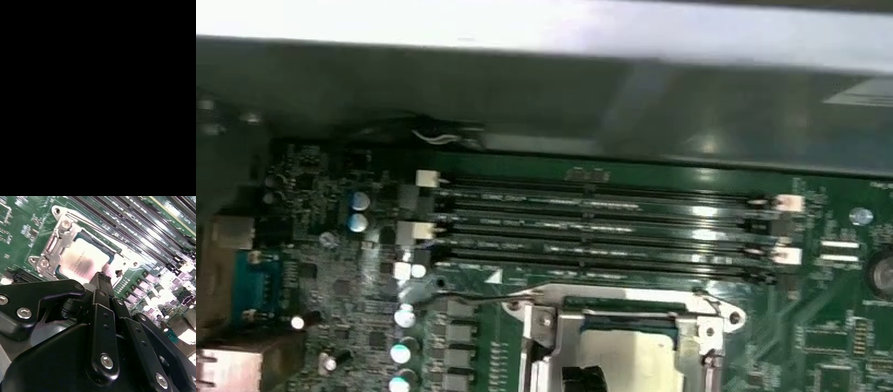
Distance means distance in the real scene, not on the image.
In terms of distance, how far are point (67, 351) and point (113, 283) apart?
12.1 centimetres

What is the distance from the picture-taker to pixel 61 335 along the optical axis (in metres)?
0.076

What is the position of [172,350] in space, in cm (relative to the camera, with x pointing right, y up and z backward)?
(4.5, -3.4, -10.0)

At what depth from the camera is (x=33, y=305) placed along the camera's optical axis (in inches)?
3.11

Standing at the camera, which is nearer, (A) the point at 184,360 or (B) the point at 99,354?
(B) the point at 99,354

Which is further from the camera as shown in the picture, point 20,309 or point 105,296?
point 105,296

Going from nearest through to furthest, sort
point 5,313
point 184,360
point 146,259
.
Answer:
1. point 5,313
2. point 184,360
3. point 146,259

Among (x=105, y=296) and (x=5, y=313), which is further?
(x=105, y=296)

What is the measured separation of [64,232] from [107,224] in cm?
4.0

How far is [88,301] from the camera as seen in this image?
0.116m

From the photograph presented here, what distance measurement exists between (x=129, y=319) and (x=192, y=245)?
4.33 inches

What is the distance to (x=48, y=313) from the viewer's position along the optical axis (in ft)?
0.336

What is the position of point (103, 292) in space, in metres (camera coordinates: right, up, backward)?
(0.004, 0.001, -0.128)

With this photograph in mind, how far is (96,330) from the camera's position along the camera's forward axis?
8.0 centimetres

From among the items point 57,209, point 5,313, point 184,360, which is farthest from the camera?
point 57,209

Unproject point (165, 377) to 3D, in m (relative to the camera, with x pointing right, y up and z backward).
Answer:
(0.029, -0.037, -0.072)

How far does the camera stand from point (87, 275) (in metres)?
0.172

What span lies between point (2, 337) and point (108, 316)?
5.6cm

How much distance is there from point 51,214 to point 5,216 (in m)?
0.045

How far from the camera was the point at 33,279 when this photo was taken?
0.575 ft

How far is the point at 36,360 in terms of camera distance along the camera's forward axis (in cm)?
5.9

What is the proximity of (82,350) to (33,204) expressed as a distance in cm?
13.7

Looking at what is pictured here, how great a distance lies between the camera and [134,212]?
0.148 m
